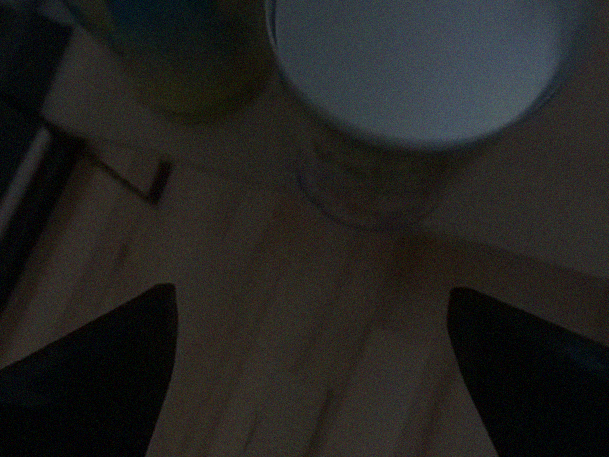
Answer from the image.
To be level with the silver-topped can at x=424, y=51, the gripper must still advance 0.006 m.
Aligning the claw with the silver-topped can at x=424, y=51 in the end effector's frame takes 0.019 m right and 0.057 m up.
